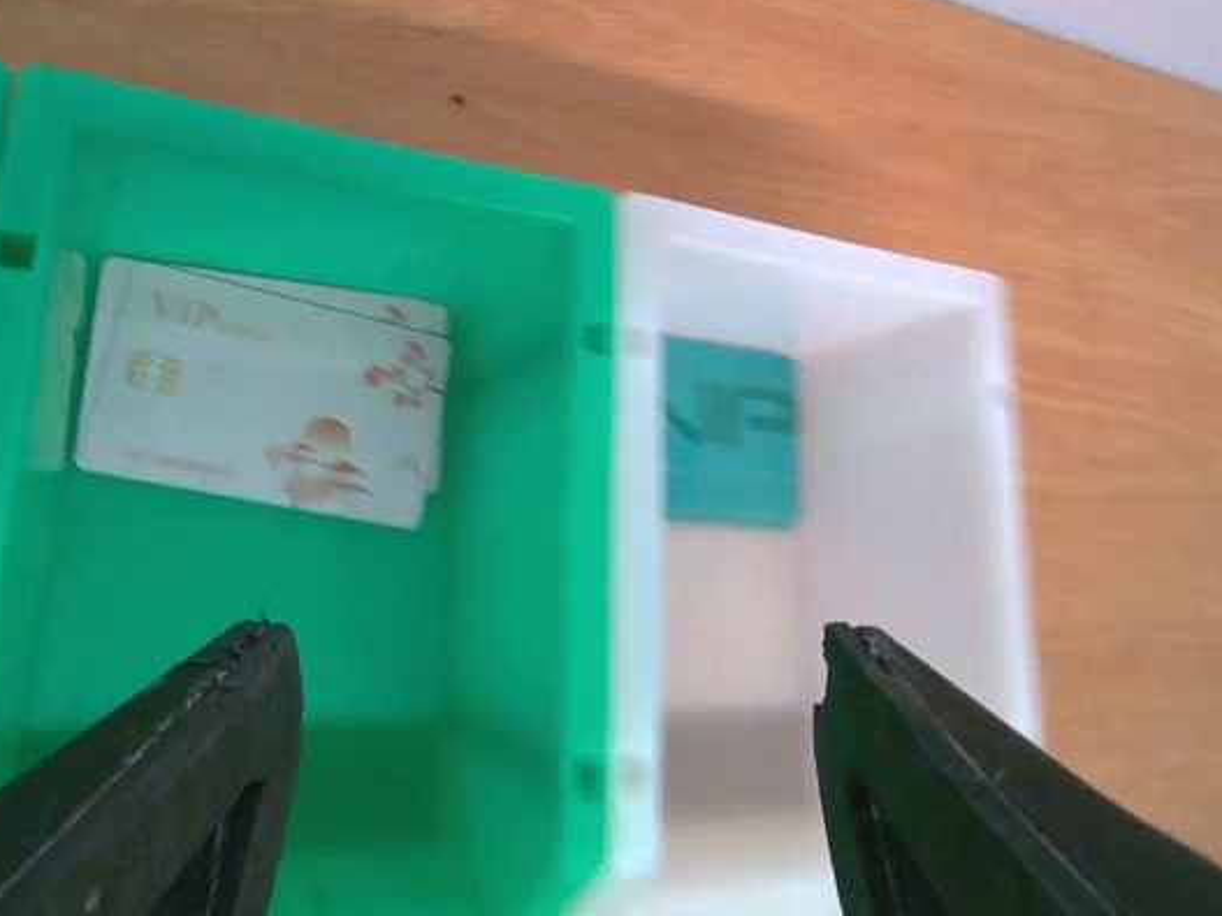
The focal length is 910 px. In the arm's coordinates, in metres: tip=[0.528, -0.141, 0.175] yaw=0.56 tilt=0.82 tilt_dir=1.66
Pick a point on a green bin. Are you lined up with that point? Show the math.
Green bin: pixel (453, 636)
Spot straight below the gripper: (296, 622)
Offset right in the image ≈ 0.039 m
Offset up in the image ≈ -0.003 m
Image right, in the arm's axes = (cos(yaw), sin(yaw)) = (cos(0.56), sin(0.56)) = (0.847, 0.531)
Image up, in the arm's axes = (-sin(yaw), cos(yaw)) = (-0.531, 0.847)
Move = offset right · image right + offset up · image up = 0.039 · (0.847, 0.531) + (-0.003) · (-0.531, 0.847) = (0.035, 0.018) m
New position = tip + move = (0.528, -0.141) + (0.035, 0.018) = (0.563, -0.123) m
Length of the move = √(0.035² + 0.018²) = 0.039 m
Lined up (within 0.02 m)? 0.039 ≥ 0.02, so no
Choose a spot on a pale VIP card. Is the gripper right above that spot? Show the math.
Pale VIP card: pixel (226, 388)
Spot straight below the gripper: (296, 622)
Offset right in the image ≈ -0.023 m
Offset up in the image ≈ 0.057 m
Image right, in the arm's axes = (cos(yaw), sin(yaw)) = (cos(0.56), sin(0.56)) = (0.847, 0.531)
Image up, in the arm's axes = (-sin(yaw), cos(yaw)) = (-0.531, 0.847)
Move = offset right · image right + offset up · image up = -0.023 · (0.847, 0.531) + 0.057 · (-0.531, 0.847) = (-0.050, 0.036) m
New position = tip + move = (0.528, -0.141) + (-0.050, 0.036) = (0.478, -0.105) m
Length of the move = √((-0.050)² + 0.036²) = 0.062 m
Lined up (within 0.02 m)? 0.062 ≥ 0.02, so no
